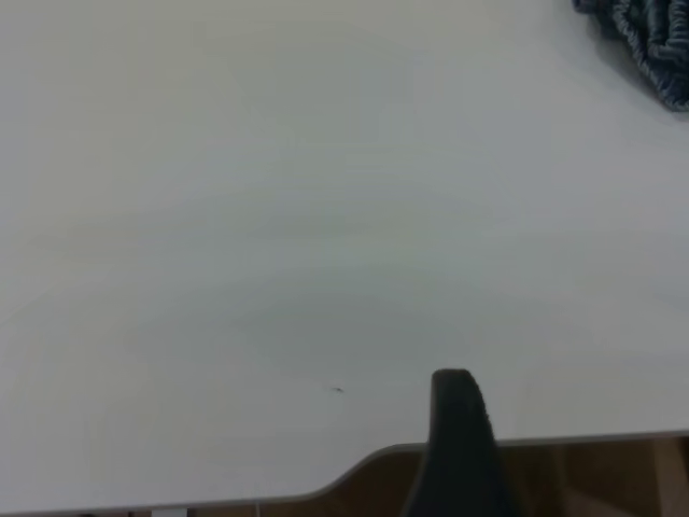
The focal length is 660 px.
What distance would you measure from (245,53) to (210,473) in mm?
302

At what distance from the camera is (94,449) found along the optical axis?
35.5cm

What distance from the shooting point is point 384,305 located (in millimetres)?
398

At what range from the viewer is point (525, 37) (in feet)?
1.68

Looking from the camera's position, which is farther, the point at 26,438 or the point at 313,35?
the point at 313,35

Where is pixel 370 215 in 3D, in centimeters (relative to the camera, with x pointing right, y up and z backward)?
(1.2, 3.2, -42.5)

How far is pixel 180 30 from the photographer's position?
50.0cm

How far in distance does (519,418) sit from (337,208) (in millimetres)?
171

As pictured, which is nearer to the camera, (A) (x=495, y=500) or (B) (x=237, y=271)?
(A) (x=495, y=500)

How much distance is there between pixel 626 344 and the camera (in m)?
0.38

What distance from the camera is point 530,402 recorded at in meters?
0.36

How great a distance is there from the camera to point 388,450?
34.7cm

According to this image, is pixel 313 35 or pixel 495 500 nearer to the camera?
pixel 495 500

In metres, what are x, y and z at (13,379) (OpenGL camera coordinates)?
(-0.191, -0.064, -0.375)

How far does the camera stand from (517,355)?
37.5 centimetres

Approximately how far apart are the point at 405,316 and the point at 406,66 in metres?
0.20

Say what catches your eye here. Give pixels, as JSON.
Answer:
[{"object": "waistband", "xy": [650, 38]}]
